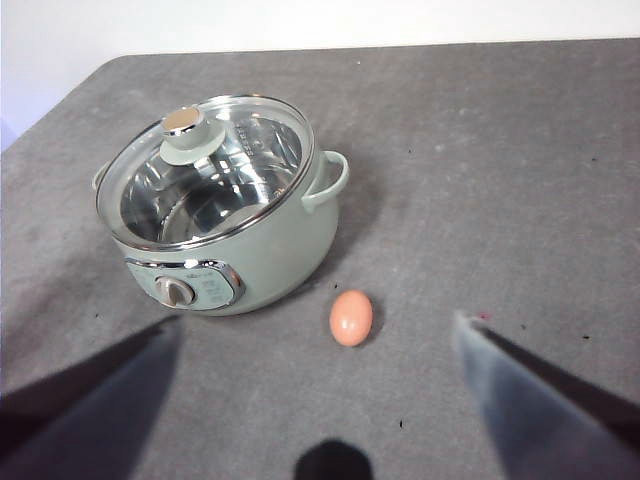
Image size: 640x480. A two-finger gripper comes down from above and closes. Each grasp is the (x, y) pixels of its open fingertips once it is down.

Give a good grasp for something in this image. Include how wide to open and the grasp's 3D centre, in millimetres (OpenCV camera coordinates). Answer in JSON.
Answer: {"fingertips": [[324, 324], [384, 324]], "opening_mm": 62, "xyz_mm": [27, 88, 459]}

